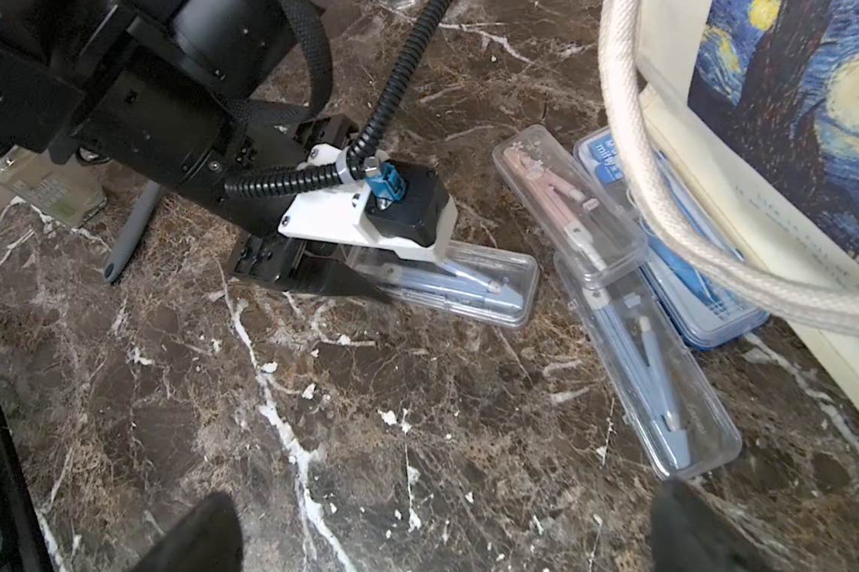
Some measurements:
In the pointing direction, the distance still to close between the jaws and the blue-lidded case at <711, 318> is 172 mm.
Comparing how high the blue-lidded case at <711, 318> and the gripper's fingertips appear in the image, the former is higher.
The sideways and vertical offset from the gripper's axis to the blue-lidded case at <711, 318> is 149 mm right and 85 mm down.
